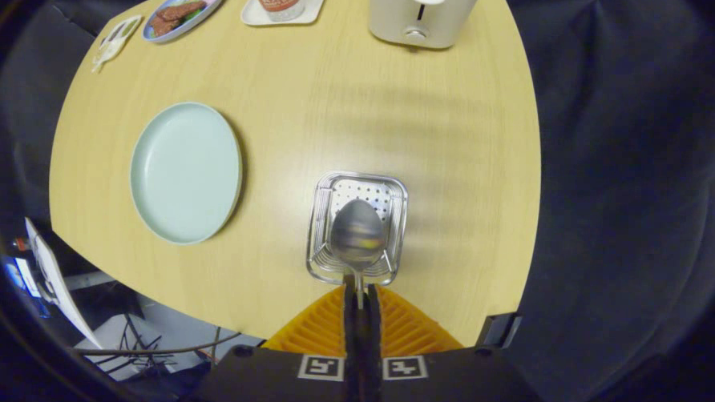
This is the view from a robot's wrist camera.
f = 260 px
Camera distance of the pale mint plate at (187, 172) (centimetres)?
30 centimetres.
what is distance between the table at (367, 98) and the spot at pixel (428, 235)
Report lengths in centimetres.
21 centimetres.
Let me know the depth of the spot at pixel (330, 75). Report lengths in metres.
0.30 metres.
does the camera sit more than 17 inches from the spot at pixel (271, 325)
No.
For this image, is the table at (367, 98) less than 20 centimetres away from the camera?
No.
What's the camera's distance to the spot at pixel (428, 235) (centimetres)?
30 centimetres.
